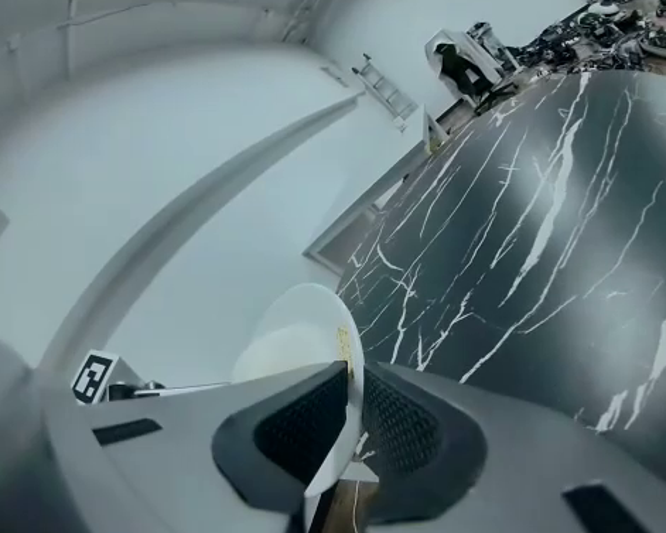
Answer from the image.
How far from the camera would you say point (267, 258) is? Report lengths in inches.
About 50.3 in
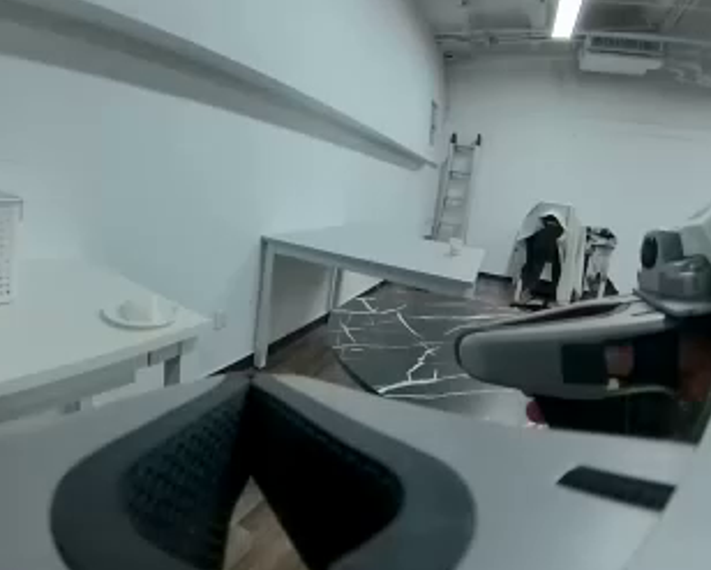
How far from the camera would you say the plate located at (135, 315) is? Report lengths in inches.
About 22.3 in
